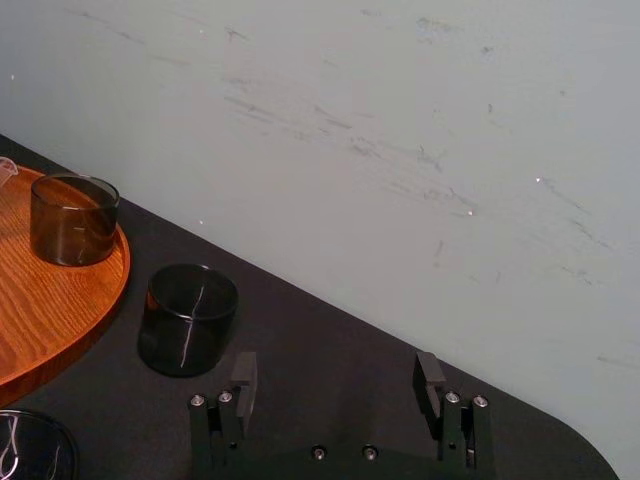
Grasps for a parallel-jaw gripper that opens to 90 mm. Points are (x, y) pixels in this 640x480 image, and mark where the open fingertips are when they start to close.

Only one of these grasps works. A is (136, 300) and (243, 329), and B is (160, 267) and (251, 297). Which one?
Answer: A

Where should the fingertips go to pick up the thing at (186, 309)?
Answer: [[130, 304], [244, 326]]

